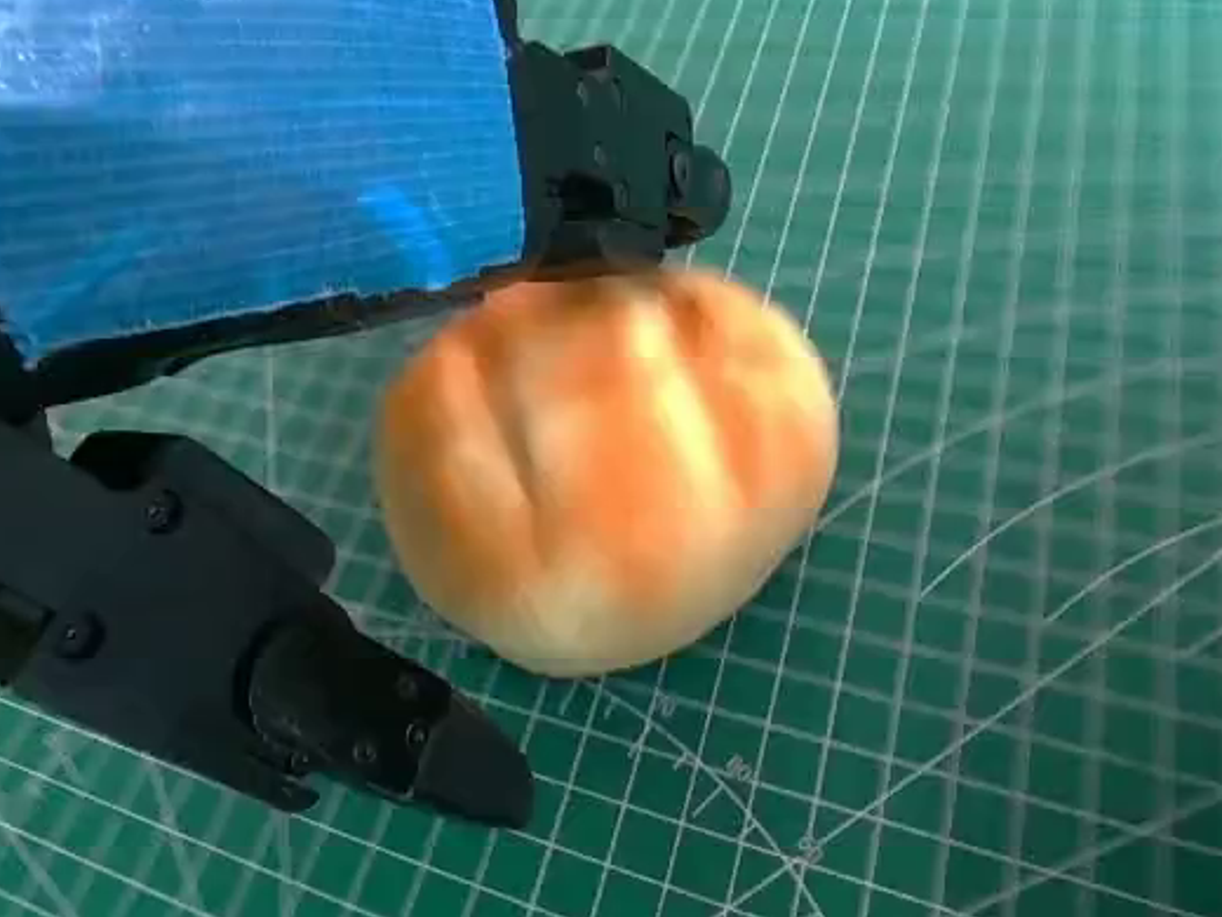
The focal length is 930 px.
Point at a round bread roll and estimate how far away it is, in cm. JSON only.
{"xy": [598, 469], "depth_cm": 13.5}
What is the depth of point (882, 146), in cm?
21.7
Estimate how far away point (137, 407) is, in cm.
21.8
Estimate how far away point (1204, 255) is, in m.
0.186
